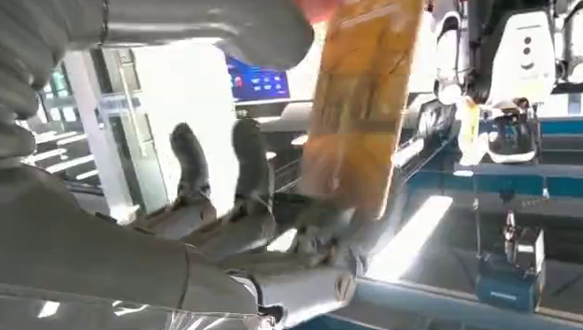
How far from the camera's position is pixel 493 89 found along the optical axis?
1624 mm

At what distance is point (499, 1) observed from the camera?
1614mm

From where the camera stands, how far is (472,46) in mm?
1702

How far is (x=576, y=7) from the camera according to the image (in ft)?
5.28

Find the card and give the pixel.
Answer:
(366, 79)

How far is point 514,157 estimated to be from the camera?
1766mm

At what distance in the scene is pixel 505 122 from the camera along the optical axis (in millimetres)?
1787
